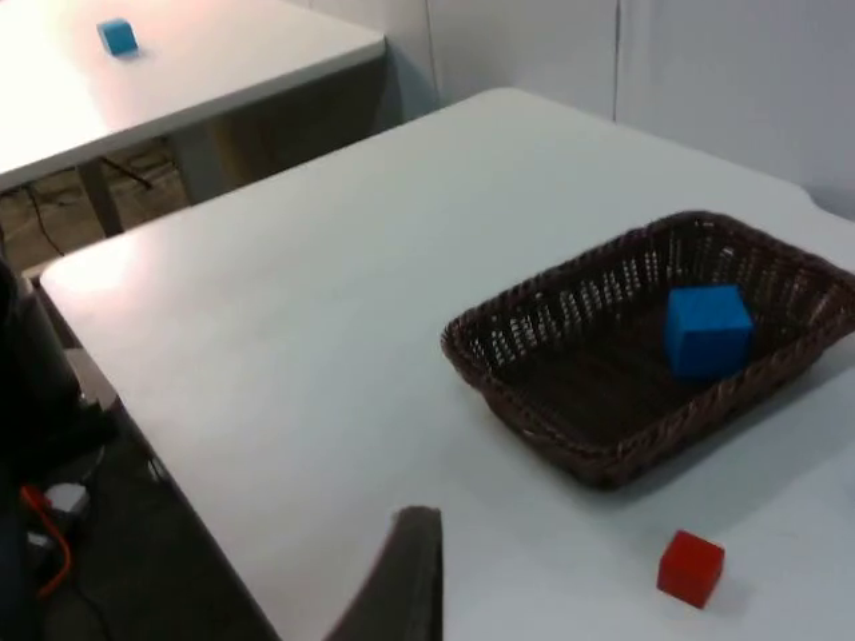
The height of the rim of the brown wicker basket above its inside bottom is 58 mm.
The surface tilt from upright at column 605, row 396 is 90°.
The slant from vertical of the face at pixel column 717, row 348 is 4°.
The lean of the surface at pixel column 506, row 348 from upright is 23°.
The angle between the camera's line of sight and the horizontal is 36°.
